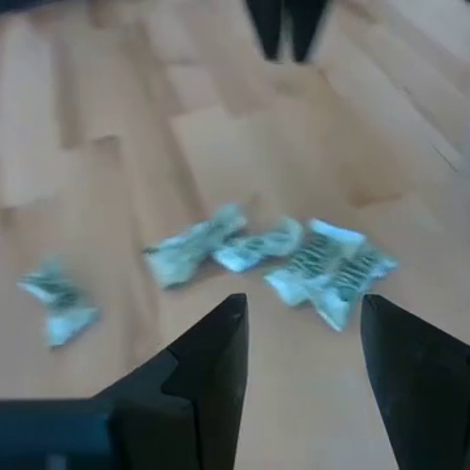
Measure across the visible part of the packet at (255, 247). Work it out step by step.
Physical size ≈ 5.1 cm
Endpoints: (219, 263), (301, 229)
Apparent size = √((301 - 219)² + (263 - 229)²) = 89 px
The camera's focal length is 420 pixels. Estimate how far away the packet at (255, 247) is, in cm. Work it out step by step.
Depth = focal length × physical size / apparent size = 420 × 5.1 / 89 = 24.1 cm
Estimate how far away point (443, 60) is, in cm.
36.1
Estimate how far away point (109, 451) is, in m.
0.036
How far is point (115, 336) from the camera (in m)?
0.226
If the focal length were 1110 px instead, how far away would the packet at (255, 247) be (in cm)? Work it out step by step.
Depth = focal length × physical size / apparent size = 1110 × 5.1 / 89 = 63.6 cm
